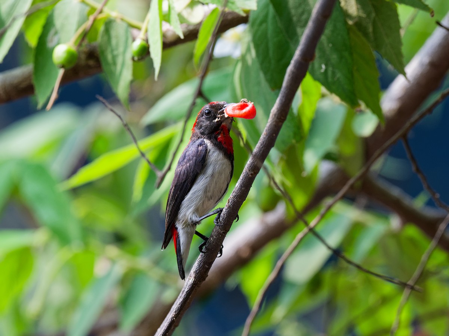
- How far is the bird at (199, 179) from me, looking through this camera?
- 33.8 cm
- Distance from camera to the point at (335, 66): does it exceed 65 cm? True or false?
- false
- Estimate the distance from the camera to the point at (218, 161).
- 33.3 cm
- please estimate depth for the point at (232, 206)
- 28.9 cm
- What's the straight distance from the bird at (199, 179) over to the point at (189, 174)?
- 0.8 cm
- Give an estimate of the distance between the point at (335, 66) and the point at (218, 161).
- 8.8 cm
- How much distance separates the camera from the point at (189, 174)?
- 34.3 cm
